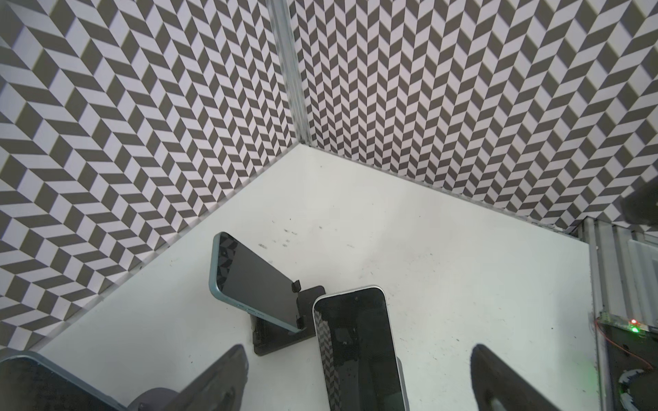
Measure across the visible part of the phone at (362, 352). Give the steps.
Actual size ≈ 7.1 cm
Opposite edges: (321, 361), (394, 347)
Size in pixels = √((394 - 321)² + (361 - 347)²) = 74 px
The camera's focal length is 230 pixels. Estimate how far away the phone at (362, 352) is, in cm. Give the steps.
Distance from the camera = focal length × actual size / size in pixels = 230 × 7.1 / 74 = 22.1 cm
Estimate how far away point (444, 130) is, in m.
0.508
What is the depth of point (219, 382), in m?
0.073
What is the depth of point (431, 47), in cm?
42.4
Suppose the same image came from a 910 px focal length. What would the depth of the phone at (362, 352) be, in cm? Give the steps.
Distance from the camera = focal length × actual size / size in pixels = 910 × 7.1 / 74 = 87.3 cm
